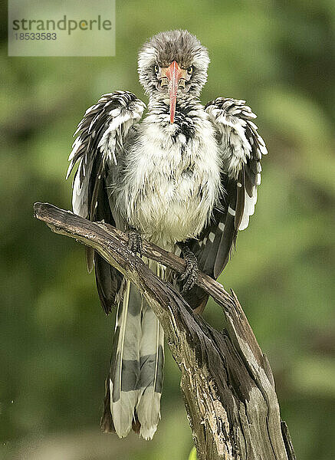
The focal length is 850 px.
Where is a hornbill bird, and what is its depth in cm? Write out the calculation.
Location: (162, 202)
Edge pixels: (126, 435), (187, 33)
Apparent size = √((187 − 126)² + (435 − 33)²) = 407 px
Actual size ≈ 36.0 cm
Depth = focal length × actual size ÷ apparent size = 850 × 36.0 ÷ 407 = 75.2 cm
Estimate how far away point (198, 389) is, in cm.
69.9
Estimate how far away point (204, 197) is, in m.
0.751
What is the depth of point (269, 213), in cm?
92.6
